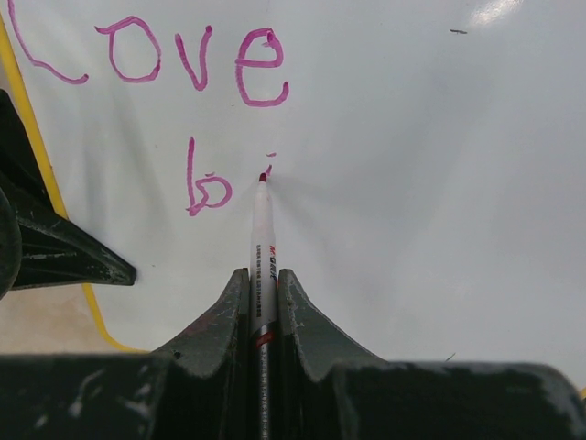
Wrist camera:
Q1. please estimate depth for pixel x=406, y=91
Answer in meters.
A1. 0.160 meters

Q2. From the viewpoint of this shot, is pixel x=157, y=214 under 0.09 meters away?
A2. no

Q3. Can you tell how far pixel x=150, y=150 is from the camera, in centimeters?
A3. 18.6 centimeters

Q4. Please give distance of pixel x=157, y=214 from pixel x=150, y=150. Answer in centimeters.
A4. 3.9 centimeters

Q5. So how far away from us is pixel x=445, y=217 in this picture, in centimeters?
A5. 19.7 centimeters

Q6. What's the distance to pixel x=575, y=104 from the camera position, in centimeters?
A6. 15.9 centimeters

